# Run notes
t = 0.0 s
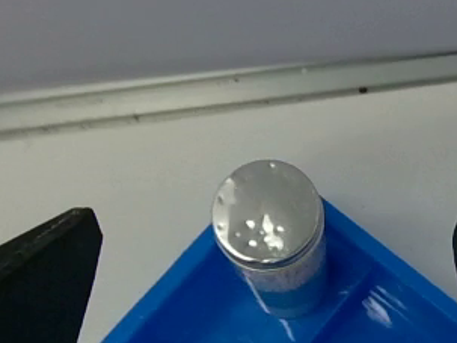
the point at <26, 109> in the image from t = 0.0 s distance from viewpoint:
54.9 centimeters
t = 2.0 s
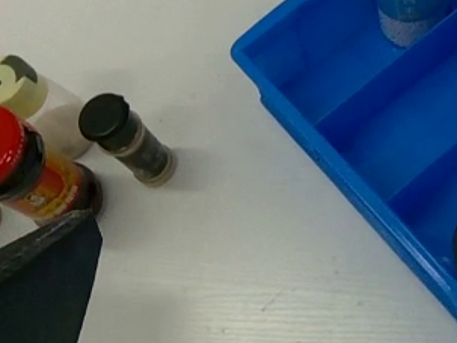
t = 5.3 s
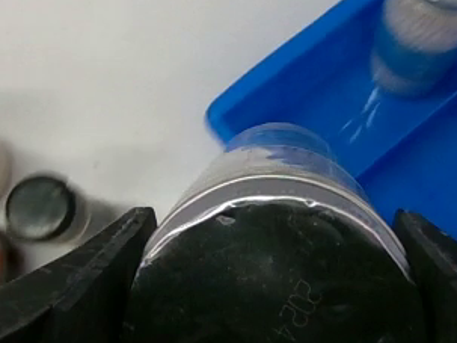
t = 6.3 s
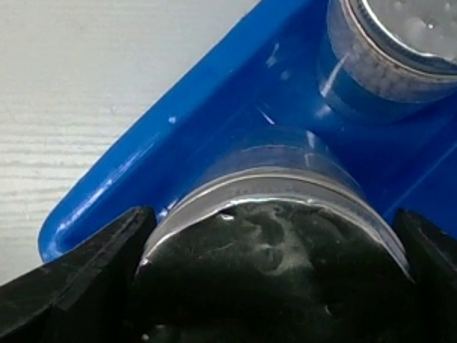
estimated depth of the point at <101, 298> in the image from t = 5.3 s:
11.0 centimeters
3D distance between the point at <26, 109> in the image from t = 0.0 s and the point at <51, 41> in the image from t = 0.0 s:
9.6 centimeters
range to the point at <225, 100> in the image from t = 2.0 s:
55.0 centimeters
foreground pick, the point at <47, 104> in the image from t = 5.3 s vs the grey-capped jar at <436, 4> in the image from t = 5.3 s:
The grey-capped jar at <436, 4> in the image from t = 5.3 s
